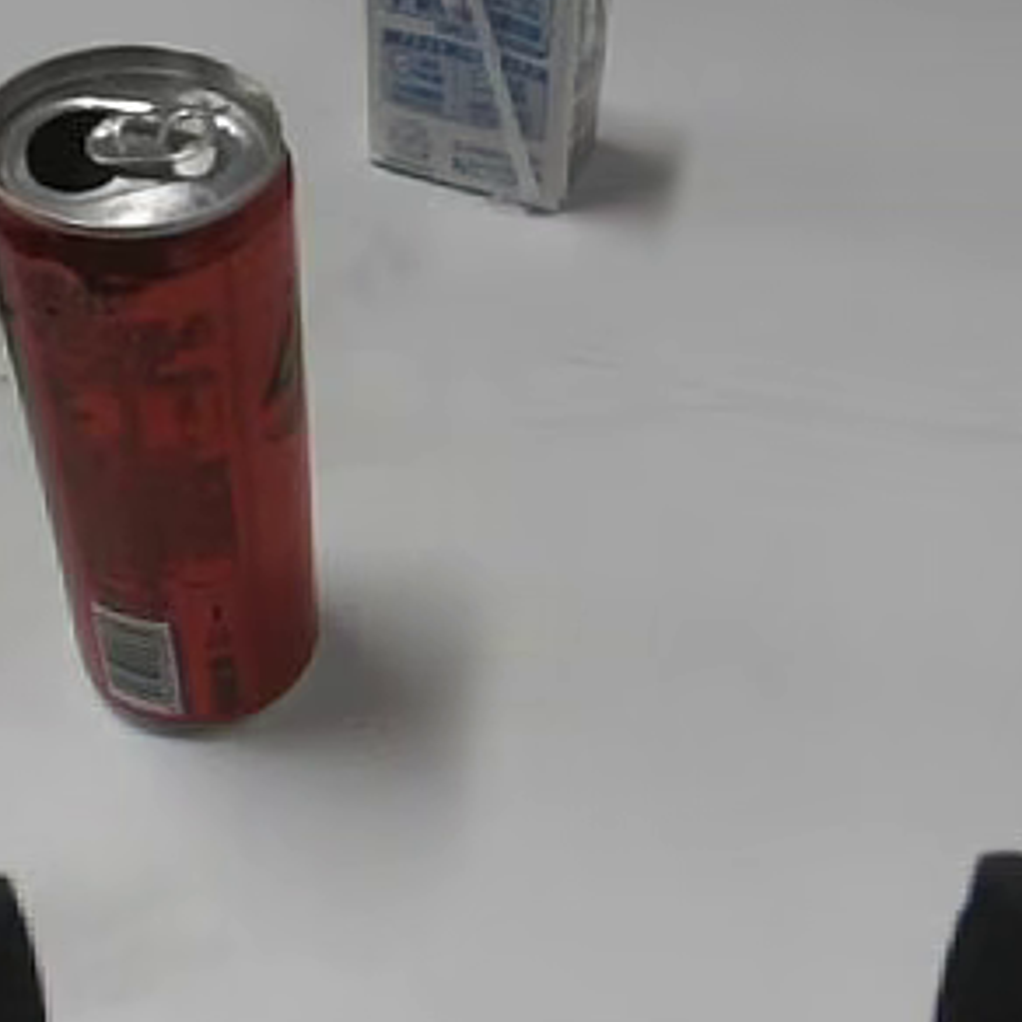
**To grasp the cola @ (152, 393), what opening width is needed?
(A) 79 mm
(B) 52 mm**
B

